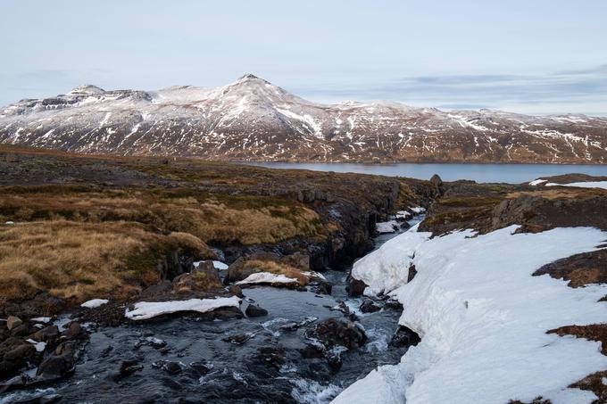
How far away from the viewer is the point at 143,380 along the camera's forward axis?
18750 mm

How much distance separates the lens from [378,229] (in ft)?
260

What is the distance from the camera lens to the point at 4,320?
23.3 m

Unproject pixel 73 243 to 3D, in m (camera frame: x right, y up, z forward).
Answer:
(-18.23, -3.33, 33.69)

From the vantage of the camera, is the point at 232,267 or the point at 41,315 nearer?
the point at 41,315

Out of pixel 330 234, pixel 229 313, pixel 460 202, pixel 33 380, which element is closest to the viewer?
pixel 33 380

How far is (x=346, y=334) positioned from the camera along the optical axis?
25672 mm

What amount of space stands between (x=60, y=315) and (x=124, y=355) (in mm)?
7397

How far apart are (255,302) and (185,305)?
5.80m

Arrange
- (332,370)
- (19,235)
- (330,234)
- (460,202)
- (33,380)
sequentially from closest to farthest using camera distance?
(33,380) → (332,370) → (19,235) → (330,234) → (460,202)

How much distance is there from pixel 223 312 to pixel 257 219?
27.9 metres

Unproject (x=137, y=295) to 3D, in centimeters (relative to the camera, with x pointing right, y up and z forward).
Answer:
(-1142, -646, 2930)

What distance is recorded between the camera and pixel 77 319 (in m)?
24.9

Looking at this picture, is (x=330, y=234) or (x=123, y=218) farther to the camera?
(x=330, y=234)

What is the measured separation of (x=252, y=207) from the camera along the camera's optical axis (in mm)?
59156

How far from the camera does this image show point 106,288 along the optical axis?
97.1ft

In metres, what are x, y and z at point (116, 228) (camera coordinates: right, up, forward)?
(-17.29, -2.48, 39.28)

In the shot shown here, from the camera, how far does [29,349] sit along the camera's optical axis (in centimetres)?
2023

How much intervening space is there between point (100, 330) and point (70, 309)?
13.6 feet

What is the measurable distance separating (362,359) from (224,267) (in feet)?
68.0

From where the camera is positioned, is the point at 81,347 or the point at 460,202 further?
the point at 460,202

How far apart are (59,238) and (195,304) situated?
1474cm

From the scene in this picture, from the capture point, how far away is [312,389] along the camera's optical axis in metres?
20.2
